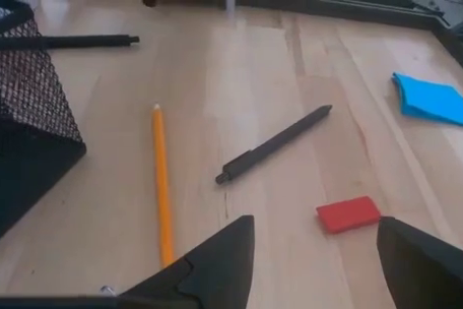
Prompt: On a mirror-reversed display of this view, which side of the black pen seen at <253, 157> would the pencil seen at <164, 214> show up on, right or left?
Response: right

Prompt: If sunlight bounced off a mirror at the red eraser seen at <345, 214> and landed on the black pen seen at <253, 157>, which way in the frame would the reflected light travel, left or right?
Response: left

Prompt: Fill the blank with right or left so the sentence is incorrect for the camera view: 'The gripper is not to the ___ of the pencil seen at <164, 214>.'
Response: right

